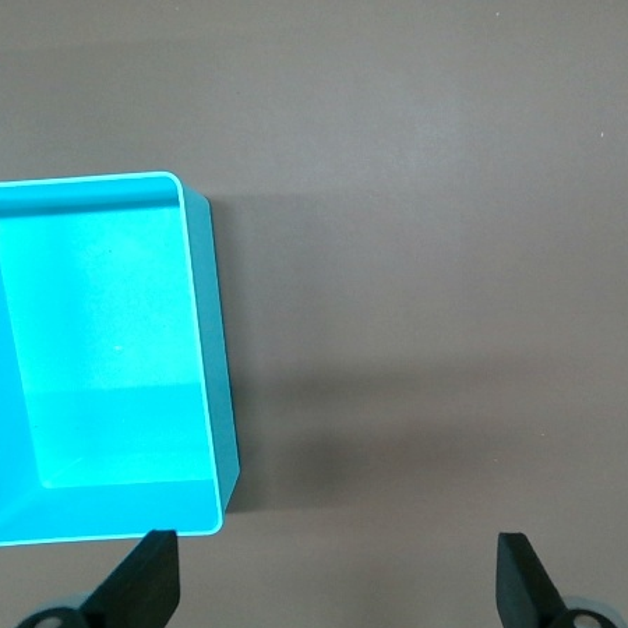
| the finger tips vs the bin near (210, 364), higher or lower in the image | Lower. |
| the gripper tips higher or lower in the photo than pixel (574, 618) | Higher. |
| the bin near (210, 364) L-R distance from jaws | Left by 5.5 in. |
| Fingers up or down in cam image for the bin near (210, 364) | Up. |
